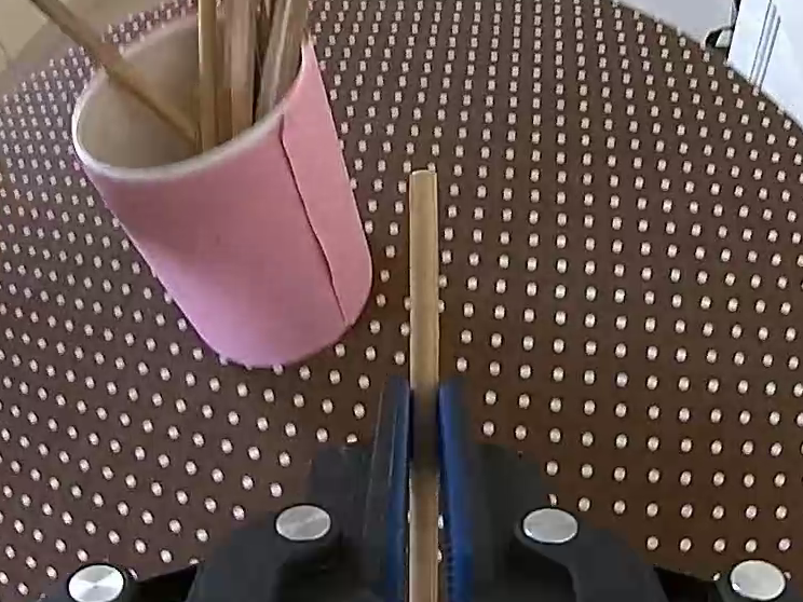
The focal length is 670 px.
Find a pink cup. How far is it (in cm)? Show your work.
Position in the image: (249, 251)
Edge pixels: (127, 237), (347, 179)
Size in pixels = √((347 − 127)² + (237 − 179)²) = 228 px
Actual size ≈ 8.4 cm
Distance = focal length × actual size ÷ size in pixels = 670 × 8.4 ÷ 228 = 24.7 cm
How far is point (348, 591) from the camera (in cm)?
7.0
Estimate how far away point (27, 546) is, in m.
0.220
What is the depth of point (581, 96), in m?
0.340
